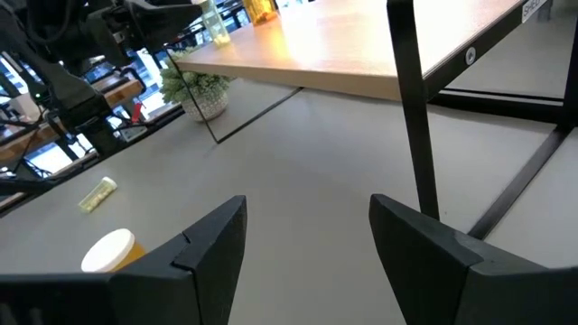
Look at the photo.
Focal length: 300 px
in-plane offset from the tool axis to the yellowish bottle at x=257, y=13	Left by 53 mm / up by 107 mm.
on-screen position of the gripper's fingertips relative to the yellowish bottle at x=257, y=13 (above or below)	Below.
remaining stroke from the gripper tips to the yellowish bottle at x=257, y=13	365 mm.
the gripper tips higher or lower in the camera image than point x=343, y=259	Higher.
